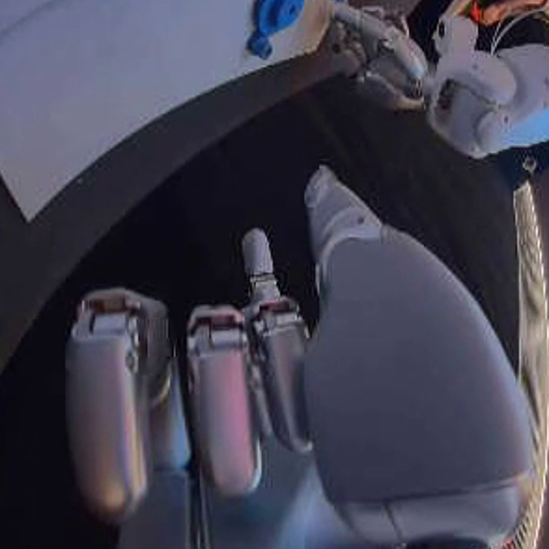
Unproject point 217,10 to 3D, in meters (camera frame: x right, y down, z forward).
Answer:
(-0.054, -0.167, 0.161)

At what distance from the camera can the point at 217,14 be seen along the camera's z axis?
164mm

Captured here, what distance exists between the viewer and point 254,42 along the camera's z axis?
21.5cm

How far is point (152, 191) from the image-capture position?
287 mm

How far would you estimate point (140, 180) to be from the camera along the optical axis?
0.847 feet

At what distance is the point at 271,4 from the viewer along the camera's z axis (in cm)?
18.1

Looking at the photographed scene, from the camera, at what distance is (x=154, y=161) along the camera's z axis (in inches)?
10.21

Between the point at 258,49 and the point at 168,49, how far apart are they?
9.9 centimetres

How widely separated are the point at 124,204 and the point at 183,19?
0.168 meters

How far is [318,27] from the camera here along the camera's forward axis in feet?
0.934

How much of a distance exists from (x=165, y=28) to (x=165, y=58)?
0.91 inches

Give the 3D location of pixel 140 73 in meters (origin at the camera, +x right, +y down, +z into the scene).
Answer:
(-0.103, -0.116, 0.155)

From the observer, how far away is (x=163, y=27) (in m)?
0.139

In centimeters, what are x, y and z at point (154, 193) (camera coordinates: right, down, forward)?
(-14.8, -7.7, 28.9)

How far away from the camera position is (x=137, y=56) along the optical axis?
0.465 feet
